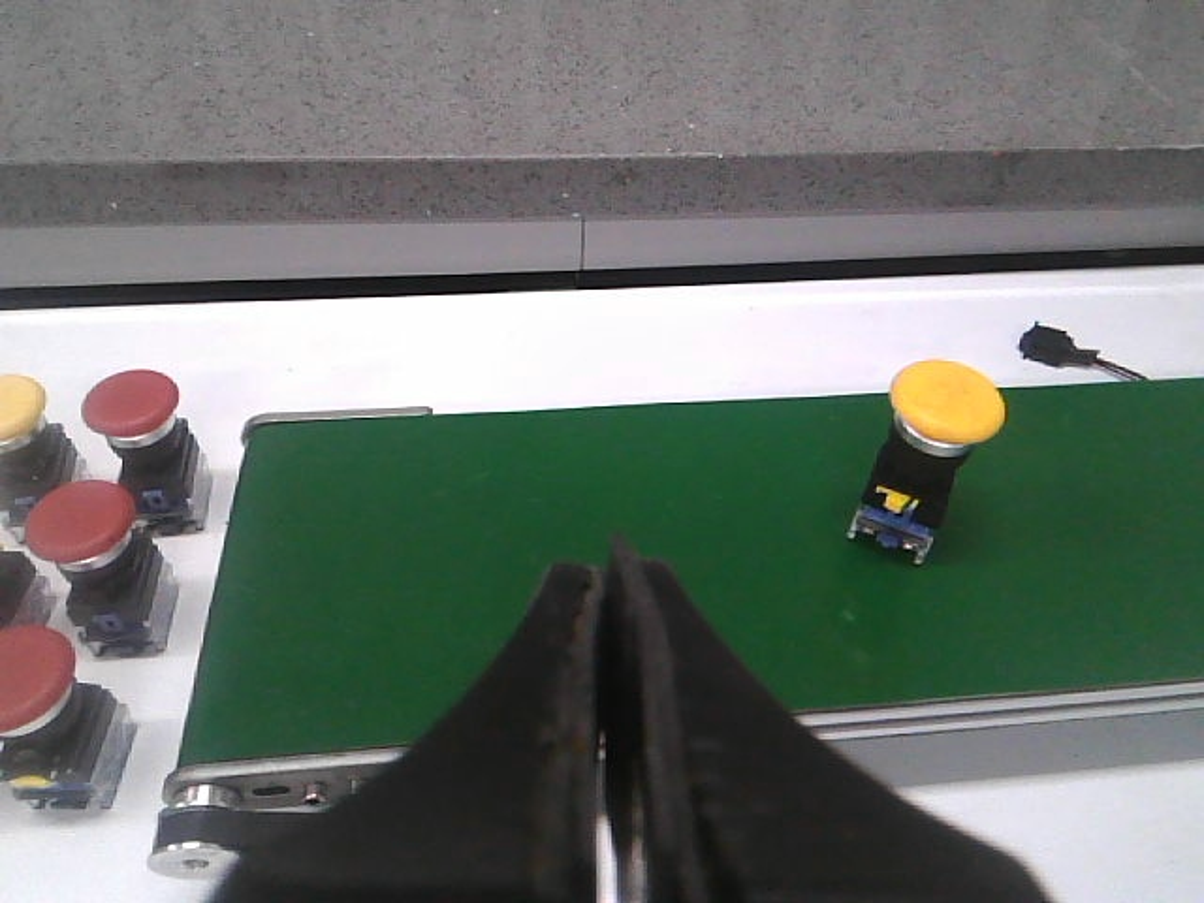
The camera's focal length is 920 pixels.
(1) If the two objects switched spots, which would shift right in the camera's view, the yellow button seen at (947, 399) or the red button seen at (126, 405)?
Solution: the red button
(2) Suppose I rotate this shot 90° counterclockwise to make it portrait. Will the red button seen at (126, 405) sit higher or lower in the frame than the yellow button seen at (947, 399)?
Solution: lower
